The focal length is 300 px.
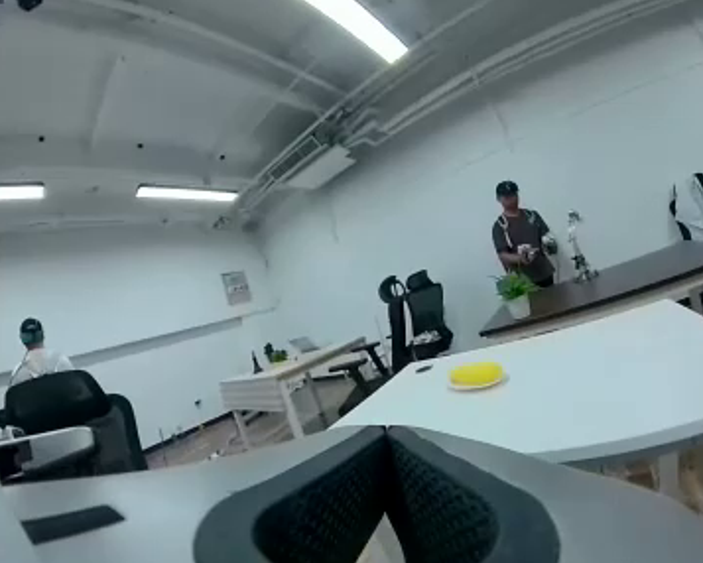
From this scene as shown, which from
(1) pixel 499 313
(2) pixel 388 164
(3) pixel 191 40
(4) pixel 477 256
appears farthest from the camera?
(2) pixel 388 164

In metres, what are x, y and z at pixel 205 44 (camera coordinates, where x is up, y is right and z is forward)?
(2.085, -1.345, 2.131)

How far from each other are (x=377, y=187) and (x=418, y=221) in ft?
2.530

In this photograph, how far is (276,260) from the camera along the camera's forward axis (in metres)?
5.340

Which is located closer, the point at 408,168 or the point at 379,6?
the point at 379,6

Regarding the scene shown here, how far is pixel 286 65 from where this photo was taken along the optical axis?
2510mm

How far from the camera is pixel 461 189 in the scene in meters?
3.122

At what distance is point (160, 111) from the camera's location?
2.661 m

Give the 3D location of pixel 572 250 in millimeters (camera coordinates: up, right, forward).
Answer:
(304, 2165, 2468)

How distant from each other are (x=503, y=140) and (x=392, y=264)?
1.986 m

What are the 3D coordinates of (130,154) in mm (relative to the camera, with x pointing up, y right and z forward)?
(1502, -2682, 3058)

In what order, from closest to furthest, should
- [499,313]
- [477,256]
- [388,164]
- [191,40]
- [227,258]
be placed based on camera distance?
[499,313] < [191,40] < [477,256] < [388,164] < [227,258]

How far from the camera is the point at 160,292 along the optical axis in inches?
162.80

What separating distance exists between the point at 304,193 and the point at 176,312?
268.7 centimetres

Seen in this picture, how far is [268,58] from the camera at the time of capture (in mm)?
2364

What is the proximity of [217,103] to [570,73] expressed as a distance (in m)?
3.709

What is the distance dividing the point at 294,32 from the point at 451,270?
9.863 feet

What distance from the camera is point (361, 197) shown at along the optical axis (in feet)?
13.154

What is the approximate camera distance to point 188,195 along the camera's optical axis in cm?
338.2

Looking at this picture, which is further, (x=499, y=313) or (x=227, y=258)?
(x=227, y=258)

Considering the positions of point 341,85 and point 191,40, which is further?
point 341,85

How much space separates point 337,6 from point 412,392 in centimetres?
219.5

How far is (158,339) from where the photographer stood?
3.963 m
